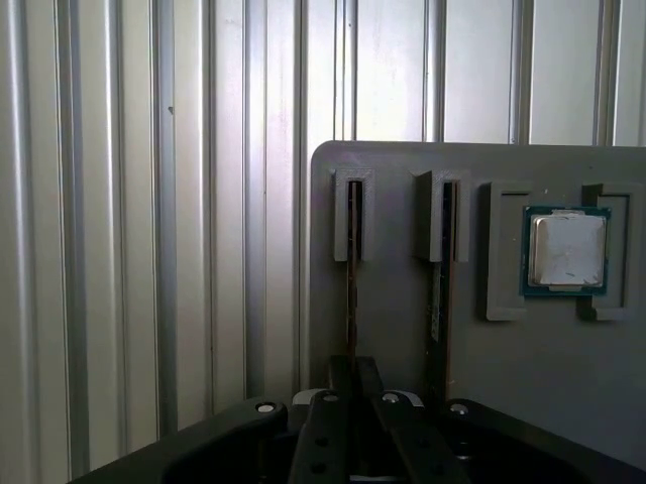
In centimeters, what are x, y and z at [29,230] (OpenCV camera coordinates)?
(-12.8, -0.7, 17.2)

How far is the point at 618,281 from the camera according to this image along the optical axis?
0.167 meters

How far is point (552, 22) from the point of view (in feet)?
0.575

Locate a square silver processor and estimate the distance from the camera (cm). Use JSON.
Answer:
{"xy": [566, 251], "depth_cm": 16.2}

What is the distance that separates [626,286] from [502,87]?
0.330 feet

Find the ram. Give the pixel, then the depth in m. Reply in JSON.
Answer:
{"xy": [353, 252], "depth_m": 0.156}

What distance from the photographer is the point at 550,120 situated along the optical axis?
0.177 metres

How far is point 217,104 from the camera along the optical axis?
17.2 cm

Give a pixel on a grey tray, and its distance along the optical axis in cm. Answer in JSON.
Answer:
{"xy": [404, 161], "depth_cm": 16.9}

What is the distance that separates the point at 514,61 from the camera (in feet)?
0.576

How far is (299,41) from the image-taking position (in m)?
0.172

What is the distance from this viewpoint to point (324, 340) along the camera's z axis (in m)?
0.174

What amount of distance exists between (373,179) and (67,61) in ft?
0.463

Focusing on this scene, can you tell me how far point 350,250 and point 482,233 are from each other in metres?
0.056

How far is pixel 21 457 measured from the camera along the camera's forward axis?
178 mm

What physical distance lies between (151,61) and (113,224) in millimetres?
73

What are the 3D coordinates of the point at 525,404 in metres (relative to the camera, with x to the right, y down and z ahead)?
(0.091, 0.072, 0.178)
